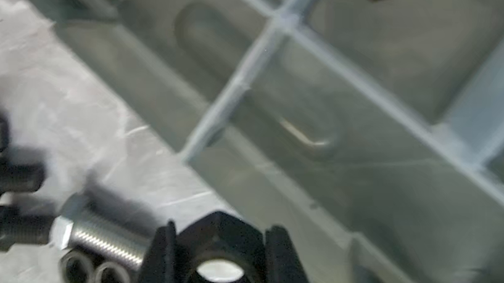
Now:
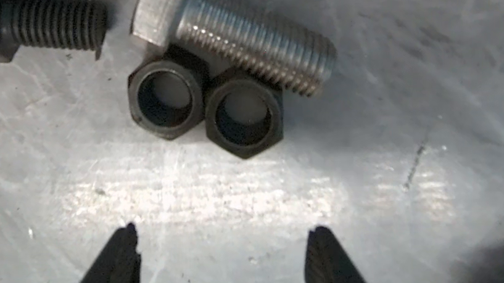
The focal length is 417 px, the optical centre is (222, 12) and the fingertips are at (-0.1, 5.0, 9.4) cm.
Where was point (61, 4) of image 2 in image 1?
[31, 220]
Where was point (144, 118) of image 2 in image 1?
out of view
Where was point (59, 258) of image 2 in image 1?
out of view
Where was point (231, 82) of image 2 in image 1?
[104, 263]
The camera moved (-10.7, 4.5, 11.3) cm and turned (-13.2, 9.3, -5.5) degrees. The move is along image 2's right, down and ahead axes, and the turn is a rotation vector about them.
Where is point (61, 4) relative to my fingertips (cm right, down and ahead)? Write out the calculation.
In image 1: (31, 220)
Lens distortion: small
Without the rotation = (31, 220) rotated by (13.2, -9.3, 5.5) degrees = (-54, 102)
Shift in x = -54 − 61 = -115 px
Pixels from centre = -54 − 222 = -276 px
Depth = (focal length × move right − pixels from centre × move ahead) / shift = (417 × (-10.7) − (-276) × 11.3) / (-115) = (-4461.9 − (-3118.8)) / (-115) = -1343.1 / (-115) = 11.7 cm
Right of the camera = (x − centre x) × depth / focal length = (61 − 222) × 11.7 / 417 = -4.5 cm
Down from the camera = (y − centre y) × depth / focal length = (4 − 12) × 11.7 / 417 = -0.2 cm
From the fingertips = (right, down, depth) − fingertips = (-4.5, -0.2, 11.7) − (-0.1, 5.0, 9.4) = (-4.4, -5.2, 2.3) cm
Between the fingers? no
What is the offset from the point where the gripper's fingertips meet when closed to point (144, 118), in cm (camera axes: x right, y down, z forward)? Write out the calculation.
In image 1: out of view, so can't triangulate
Estimated depth ≈ 11.3 cm
Right of the camera ≈ -2.1 cm
Down from the camera ≈ 2.7 cm
From the fingertips = (right, down, depth) − fingertips = (-2.1, 2.7, 11.3) − (-0.1, 5.0, 9.4) = (-2.0, -2.3, 1.9) cm
Between the fingers? no
